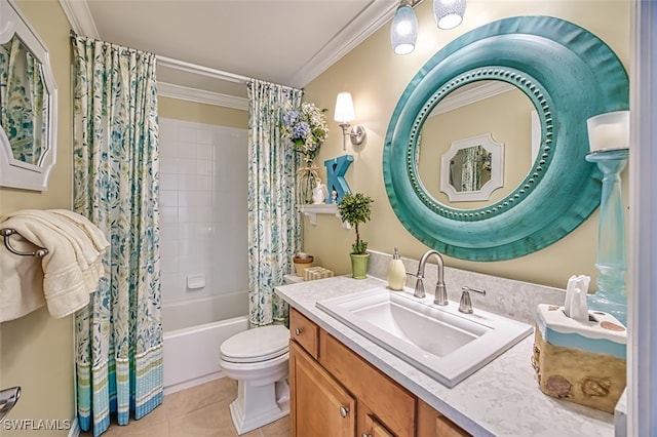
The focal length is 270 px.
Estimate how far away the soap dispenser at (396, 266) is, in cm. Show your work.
Opposite edges: (397, 247), (394, 291)
Physical size ≈ 22.1 cm
Size in the image = sqrt((397 - 394)^2 + (291 - 247)^2) = 44 px
Distance = focal length * physical size / size in the image = 270 * 22.1 / 44 = 135.6 cm
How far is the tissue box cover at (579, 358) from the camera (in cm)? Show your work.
Opposite edges: (595, 311), (595, 409)
Physical size ≈ 21.5 cm
Size in the image = 409 - 311 = 98 px
Distance = focal length * physical size / size in the image = 270 * 21.5 / 98 = 59.2 cm
